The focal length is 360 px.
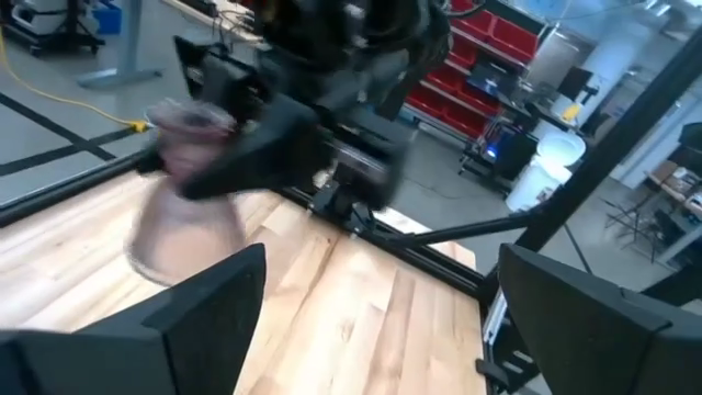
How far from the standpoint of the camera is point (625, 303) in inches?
2.65

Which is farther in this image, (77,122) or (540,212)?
(77,122)

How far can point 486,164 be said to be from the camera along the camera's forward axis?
4.235 meters

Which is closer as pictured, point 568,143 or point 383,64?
point 383,64

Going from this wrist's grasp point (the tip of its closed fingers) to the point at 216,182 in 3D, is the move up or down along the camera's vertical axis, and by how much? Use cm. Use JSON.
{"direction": "up", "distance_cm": 2.9}

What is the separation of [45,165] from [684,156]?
20.804ft

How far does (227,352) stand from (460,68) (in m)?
4.737

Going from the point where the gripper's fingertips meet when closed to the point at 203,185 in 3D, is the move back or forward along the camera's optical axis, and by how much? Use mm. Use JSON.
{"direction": "forward", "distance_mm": 73}

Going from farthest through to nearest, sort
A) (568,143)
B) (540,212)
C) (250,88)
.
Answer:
1. (568,143)
2. (540,212)
3. (250,88)

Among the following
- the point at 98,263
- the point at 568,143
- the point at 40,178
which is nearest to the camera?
the point at 98,263

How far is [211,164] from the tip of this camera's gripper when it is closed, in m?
0.118

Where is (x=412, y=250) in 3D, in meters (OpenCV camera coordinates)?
(0.131, 0.110, 0.786)

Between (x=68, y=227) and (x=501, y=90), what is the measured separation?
451.3 cm

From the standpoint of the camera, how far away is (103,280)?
1.500 ft

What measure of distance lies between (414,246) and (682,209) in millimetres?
5058

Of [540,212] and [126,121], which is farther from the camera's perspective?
[126,121]

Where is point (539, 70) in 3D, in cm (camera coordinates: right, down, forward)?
(226.4, -158.8, 430.4)

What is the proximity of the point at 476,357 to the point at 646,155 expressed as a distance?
571.2 centimetres

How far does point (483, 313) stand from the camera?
29.16 inches

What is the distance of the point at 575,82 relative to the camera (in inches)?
145.24

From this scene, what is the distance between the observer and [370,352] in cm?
54.3

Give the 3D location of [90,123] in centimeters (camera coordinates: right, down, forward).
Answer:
(-155.7, -45.7, 207.8)

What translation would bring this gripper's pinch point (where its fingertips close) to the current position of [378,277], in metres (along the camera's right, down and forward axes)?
(0.039, 0.130, 0.586)

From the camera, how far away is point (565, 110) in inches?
145.44

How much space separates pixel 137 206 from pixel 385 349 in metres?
0.466

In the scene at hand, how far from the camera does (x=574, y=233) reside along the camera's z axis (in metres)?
3.788

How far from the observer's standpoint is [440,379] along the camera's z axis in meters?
0.559
